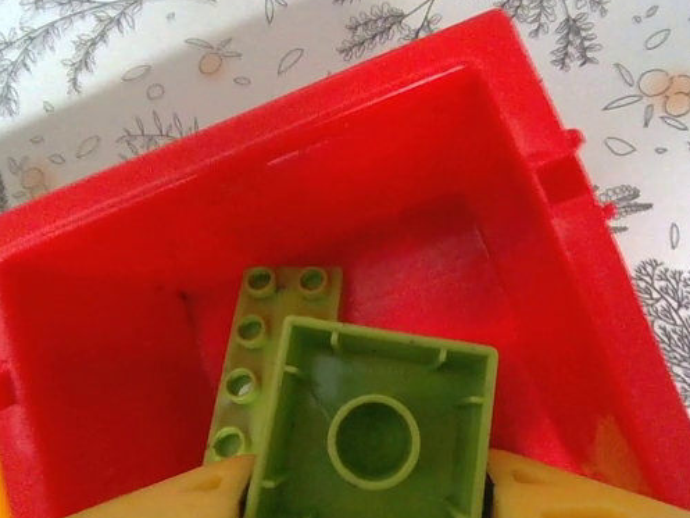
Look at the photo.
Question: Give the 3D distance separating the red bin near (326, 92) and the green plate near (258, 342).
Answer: 0.076 m

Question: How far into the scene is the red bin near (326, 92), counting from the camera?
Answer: 0.102 m

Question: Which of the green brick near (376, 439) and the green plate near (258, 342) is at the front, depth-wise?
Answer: The green brick

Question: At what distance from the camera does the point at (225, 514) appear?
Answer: 0.069 m

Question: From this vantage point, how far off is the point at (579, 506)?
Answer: 0.069 m

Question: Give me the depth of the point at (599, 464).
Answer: 0.119 m

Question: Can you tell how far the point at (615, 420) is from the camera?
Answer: 0.095 m

